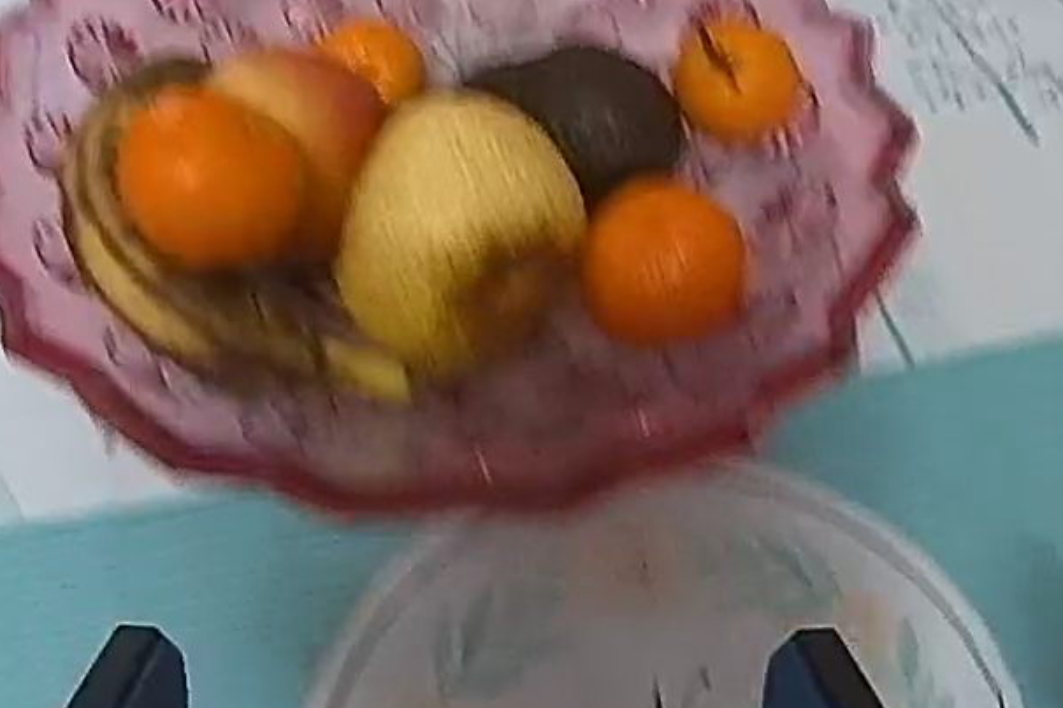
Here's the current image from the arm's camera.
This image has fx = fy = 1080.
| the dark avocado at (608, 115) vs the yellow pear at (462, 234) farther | dark avocado |
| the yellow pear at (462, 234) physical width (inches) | 2.4 |
